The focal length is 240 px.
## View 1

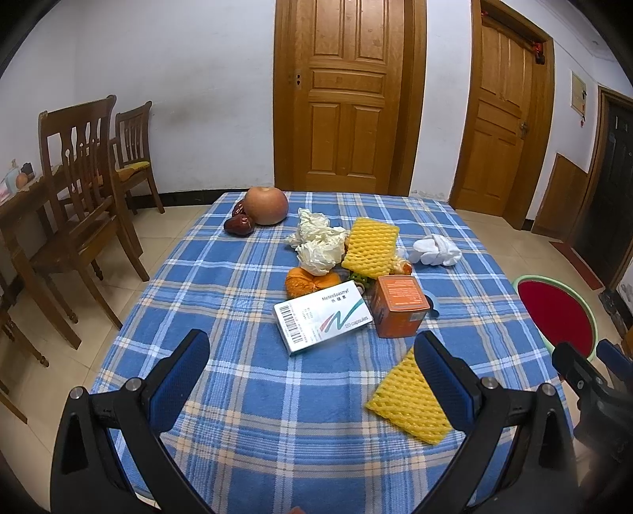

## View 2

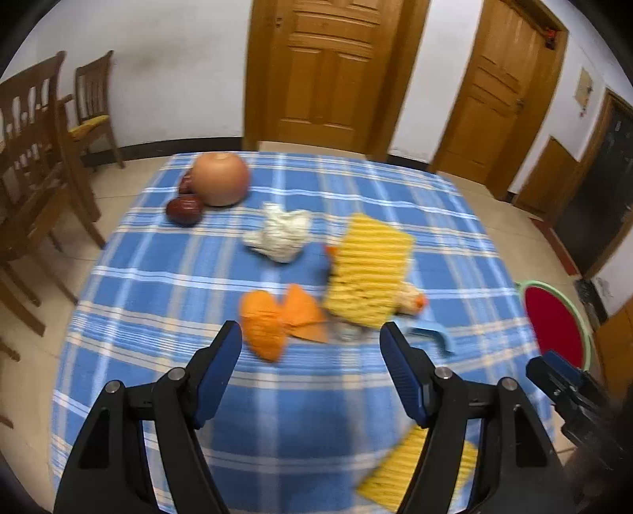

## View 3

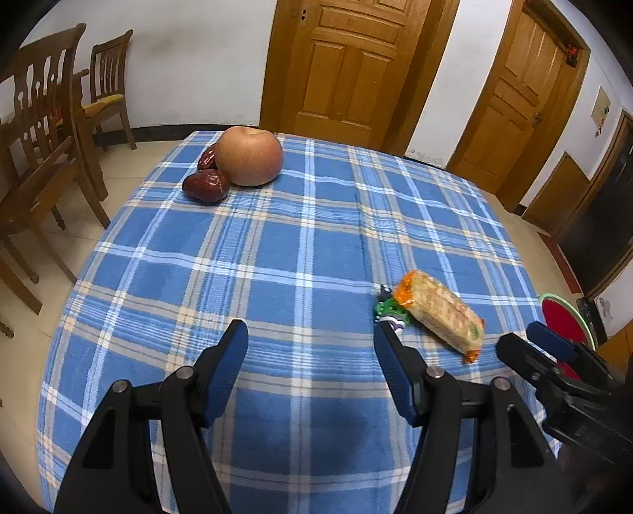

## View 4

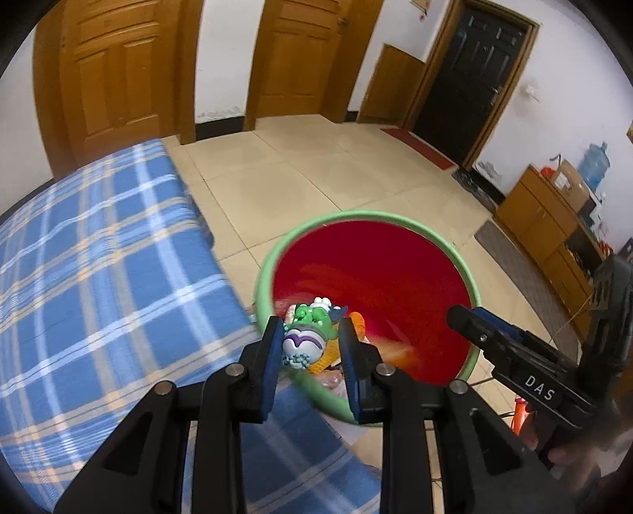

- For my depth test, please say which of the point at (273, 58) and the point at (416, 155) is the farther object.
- The point at (416, 155) is deeper.
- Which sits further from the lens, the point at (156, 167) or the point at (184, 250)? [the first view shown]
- The farther one is the point at (156, 167).
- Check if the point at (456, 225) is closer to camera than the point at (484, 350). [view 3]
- no
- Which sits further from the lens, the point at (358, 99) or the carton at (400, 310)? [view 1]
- Probably the point at (358, 99).
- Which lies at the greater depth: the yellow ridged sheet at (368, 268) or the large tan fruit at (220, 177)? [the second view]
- The large tan fruit, it's more distant.
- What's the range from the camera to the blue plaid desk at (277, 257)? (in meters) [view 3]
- Roughly 0.201 m from the viewpoint.
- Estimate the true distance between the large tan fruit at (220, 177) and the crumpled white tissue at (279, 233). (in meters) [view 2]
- Straight line: 0.111 m.
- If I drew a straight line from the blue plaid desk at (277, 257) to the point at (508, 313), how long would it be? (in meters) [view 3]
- Approximately 0.261 m.
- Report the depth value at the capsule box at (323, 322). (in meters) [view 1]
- 0.221 m or so.
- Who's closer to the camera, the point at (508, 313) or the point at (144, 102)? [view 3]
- Going with the point at (508, 313).
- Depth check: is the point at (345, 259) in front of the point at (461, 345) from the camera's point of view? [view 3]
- no
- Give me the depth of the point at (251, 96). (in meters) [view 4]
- Roughly 1.283 m.
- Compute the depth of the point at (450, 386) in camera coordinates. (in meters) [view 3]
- Close to 0.064 m.
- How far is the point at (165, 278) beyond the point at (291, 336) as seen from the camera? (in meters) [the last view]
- My estimate is 0.044 m.
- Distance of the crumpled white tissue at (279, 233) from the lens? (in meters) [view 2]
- Close to 0.197 m.
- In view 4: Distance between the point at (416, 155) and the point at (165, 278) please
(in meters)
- About 2.252 m apart.
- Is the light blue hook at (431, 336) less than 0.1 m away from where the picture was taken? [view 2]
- no
